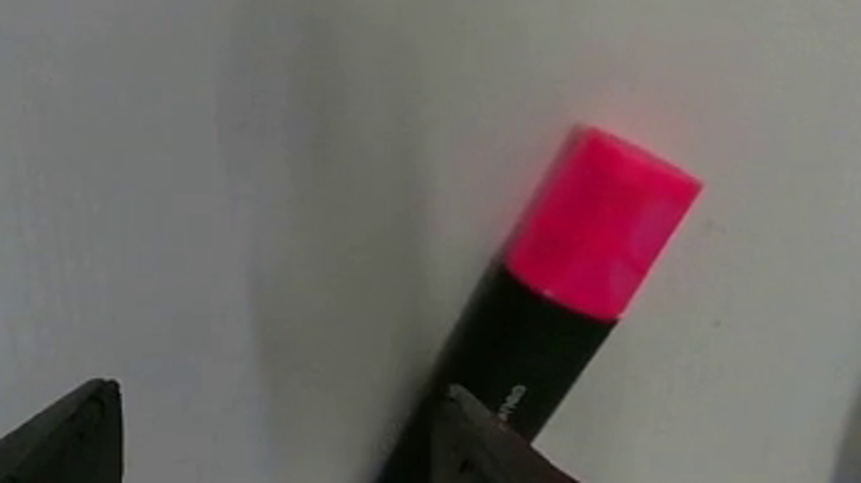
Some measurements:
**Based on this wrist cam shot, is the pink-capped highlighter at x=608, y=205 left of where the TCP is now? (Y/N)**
N

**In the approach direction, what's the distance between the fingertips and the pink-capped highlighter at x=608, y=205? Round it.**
The pink-capped highlighter at x=608, y=205 lies ahead of the gripper tips, along the gripper axis, by 5 centimetres.

